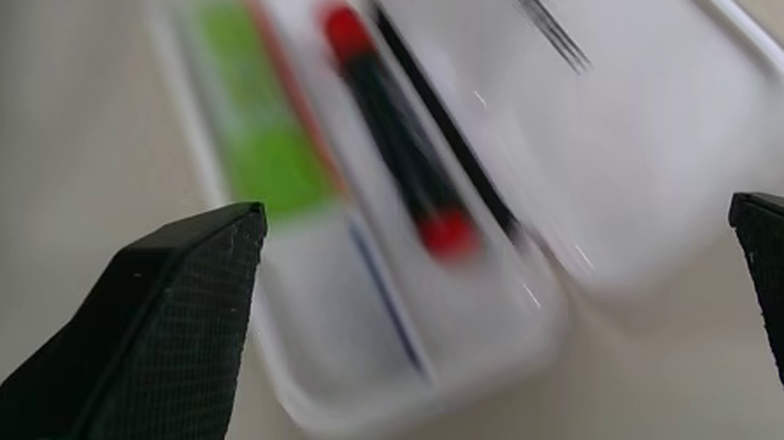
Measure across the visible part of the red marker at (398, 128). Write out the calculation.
True size ≈ 1.8 cm
Opposite edges: (373, 140), (418, 119)
Size in pixels = √((418 - 373)² + (140 - 119)²) = 50 px
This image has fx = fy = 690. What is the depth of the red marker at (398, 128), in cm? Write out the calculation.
Depth = focal length · true size / size in pixels = 690 · 1.8 / 50 = 24.8 cm
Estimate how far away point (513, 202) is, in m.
0.240
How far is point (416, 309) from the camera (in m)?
0.217
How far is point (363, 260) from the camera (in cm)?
22.5
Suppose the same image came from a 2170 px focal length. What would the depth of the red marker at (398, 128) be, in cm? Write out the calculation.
Depth = focal length · true size / size in pixels = 2170 · 1.8 / 50 = 78.1 cm
